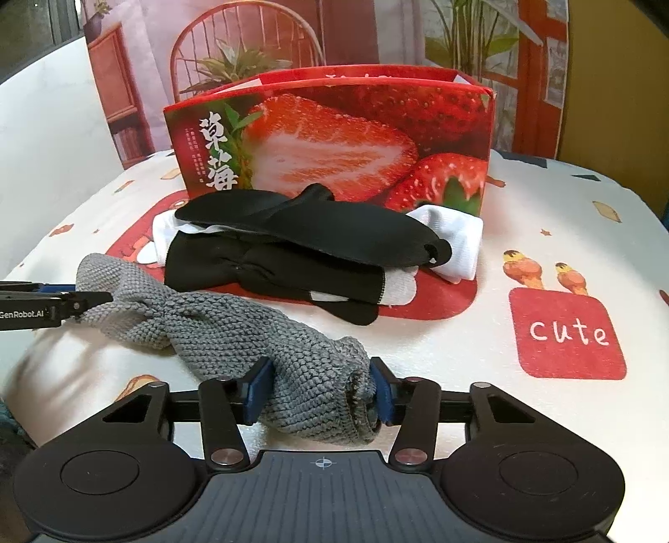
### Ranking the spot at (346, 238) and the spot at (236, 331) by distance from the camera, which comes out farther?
the spot at (346, 238)

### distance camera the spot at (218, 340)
14.7 centimetres

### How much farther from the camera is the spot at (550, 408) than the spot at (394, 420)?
4.5 centimetres

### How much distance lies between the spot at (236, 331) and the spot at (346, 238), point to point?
8.5 centimetres

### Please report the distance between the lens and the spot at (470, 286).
21.0 centimetres

